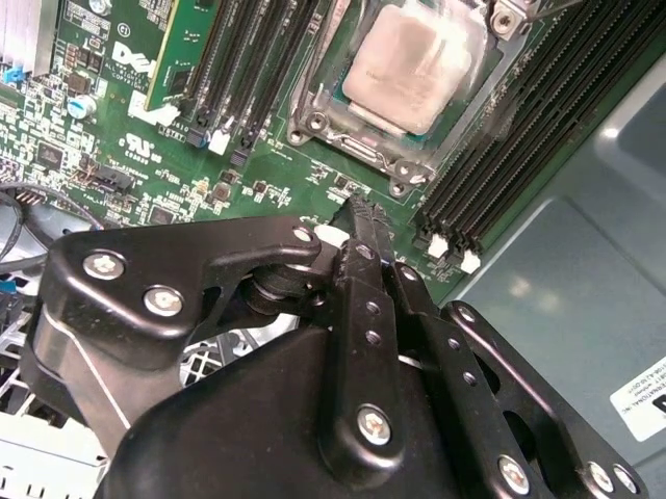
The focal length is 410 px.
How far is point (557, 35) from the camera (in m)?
0.166
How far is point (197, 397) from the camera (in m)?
0.060
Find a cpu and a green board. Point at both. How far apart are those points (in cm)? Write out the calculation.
Cpu: at (416, 64), depth ≈ 16.6 cm
Green board: at (282, 172), depth ≈ 20.2 cm
Gap in the image plane ≈ 6.9 cm
Depth gap = 20.2 − 16.6 = 3.6 cm
Straight-line distance = √(gap in the image plane² + depth gap²) = √(6.9² + 3.6²) = 7.8 cm
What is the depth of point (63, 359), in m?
0.069
